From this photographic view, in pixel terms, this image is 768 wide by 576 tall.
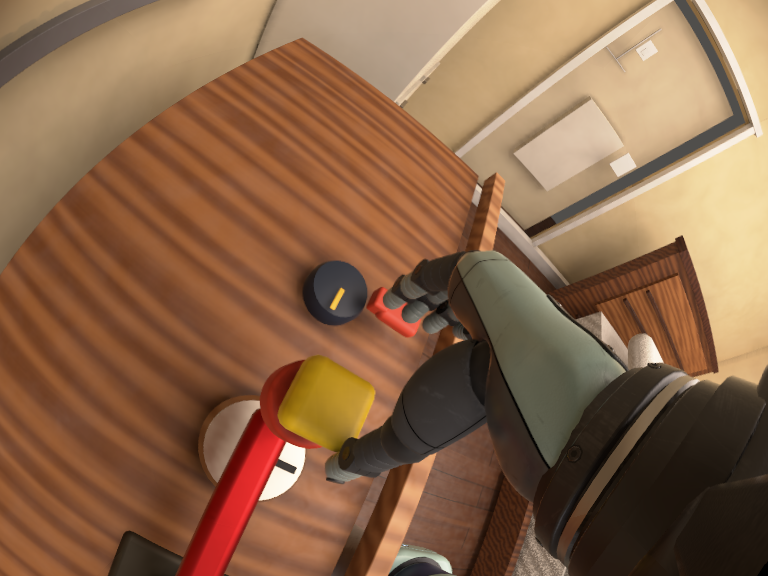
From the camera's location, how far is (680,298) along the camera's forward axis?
154.3cm

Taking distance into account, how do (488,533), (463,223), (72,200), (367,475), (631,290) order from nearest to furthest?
(367,475) → (72,200) → (463,223) → (488,533) → (631,290)

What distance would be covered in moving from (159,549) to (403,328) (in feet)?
1.190

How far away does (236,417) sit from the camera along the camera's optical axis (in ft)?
0.869

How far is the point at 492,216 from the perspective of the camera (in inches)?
22.63

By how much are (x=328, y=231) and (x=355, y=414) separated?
301 millimetres

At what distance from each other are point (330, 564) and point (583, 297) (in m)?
2.258

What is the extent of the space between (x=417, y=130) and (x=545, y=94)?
1.699 m

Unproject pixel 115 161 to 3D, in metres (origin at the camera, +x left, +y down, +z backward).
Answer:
(0.330, -0.155, -0.283)

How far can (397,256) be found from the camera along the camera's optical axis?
47.0 centimetres

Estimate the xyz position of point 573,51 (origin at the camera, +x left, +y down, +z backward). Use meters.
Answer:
(-1.056, -1.318, -1.258)

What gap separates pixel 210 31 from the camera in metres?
0.566

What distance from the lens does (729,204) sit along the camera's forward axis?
1.327m

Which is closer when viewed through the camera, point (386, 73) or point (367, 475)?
point (367, 475)

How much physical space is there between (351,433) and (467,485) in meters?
1.758

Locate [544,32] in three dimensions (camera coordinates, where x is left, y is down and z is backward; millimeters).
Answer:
(-883, -1406, -1247)

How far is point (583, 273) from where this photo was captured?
8.182ft

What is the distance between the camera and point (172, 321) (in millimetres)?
284

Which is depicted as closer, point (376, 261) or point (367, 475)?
point (367, 475)

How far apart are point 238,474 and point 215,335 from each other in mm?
156

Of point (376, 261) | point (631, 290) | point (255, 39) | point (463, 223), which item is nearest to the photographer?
point (376, 261)

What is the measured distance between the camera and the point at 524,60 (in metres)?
1.434

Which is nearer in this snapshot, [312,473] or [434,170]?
[312,473]
